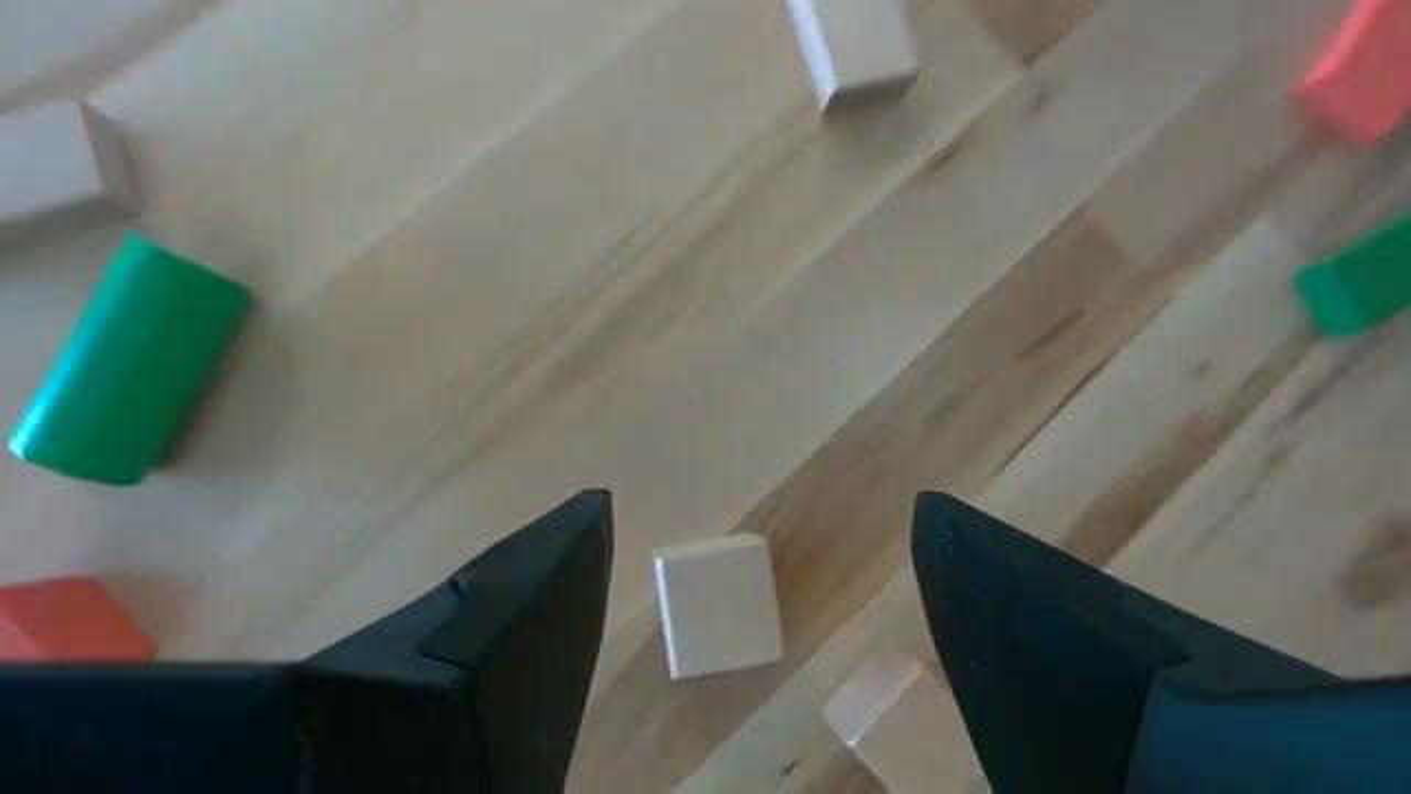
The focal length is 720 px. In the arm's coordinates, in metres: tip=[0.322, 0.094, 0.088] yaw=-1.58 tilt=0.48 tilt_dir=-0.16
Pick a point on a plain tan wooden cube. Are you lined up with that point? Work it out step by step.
Plain tan wooden cube: pixel (717, 598)
Where the gripper would land: (718, 510)
Offset right in the image ≈ -0.001 m
Offset up in the image ≈ -0.025 m
Image right, in the arm's axes = (cos(yaw), sin(yaw)) = (cos(-1.58), sin(-1.58)) = (-0.009, -1.000)
Image up, in the arm's axes = (-sin(yaw), cos(yaw)) = (1.000, -0.009)
Move = offset right × image right + offset up × image up = -0.001 × (-0.009, -1.000) + (-0.025) × (1.000, -0.009) = (-0.025, 0.001) m
Goal = tip + move = (0.322, 0.094) + (-0.025, 0.001) = (0.297, 0.095) m
Distance to move = √((-0.025)² + 0.001²) = 0.025 m
Lined up (within 0.02 m)? 0.025 ≥ 0.02, so no
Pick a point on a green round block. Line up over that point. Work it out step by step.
Green round block: pixel (100, 426)
Where the gripper would land: (718, 510)
Offset right in the image ≈ -0.159 m
Offset up in the image ≈ 0.022 m
Image right, in the arm's axes = (cos(yaw), sin(yaw)) = (cos(-1.58), sin(-1.58)) = (-0.009, -1.000)
Image up, in the arm's axes = (-sin(yaw), cos(yaw)) = (1.000, -0.009)
Move = offset right × image right + offset up × image up = -0.159 × (-0.009, -1.000) + 0.022 × (1.000, -0.009) = (0.023, 0.159) m
Goal = tip + move = (0.322, 0.094) + (0.023, 0.159) = (0.345, 0.253) m
Distance to move = √(0.023² + 0.159²) = 0.161 m
Lined up to begin with (within 0.02 m)? 0.161 ≥ 0.02, so no
